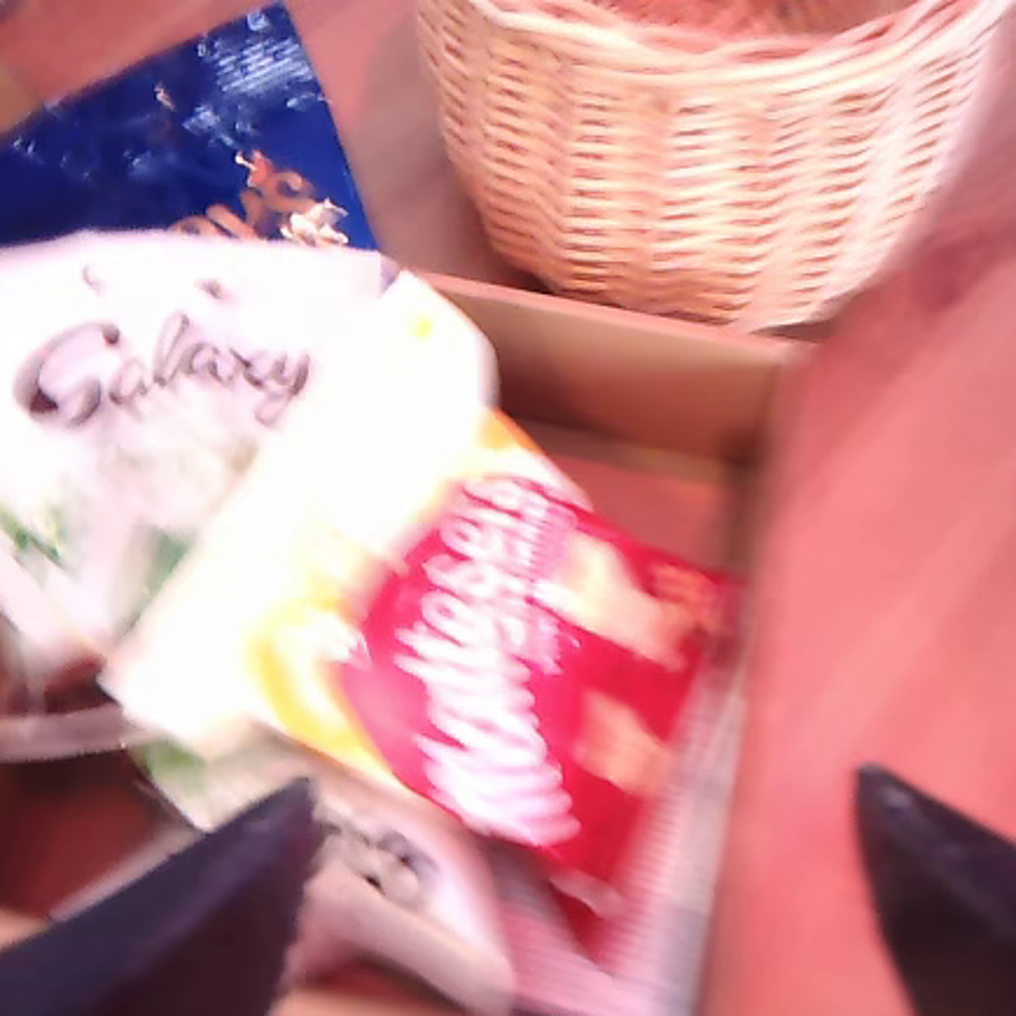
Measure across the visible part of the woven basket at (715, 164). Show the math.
True size ≈ 15.7 cm
Edge pixels: (456, 166), (949, 166)
Apparent size = 949 - 456 = 493 px
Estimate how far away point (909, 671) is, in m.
0.337
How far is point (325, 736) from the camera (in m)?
0.255
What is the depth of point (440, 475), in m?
0.281
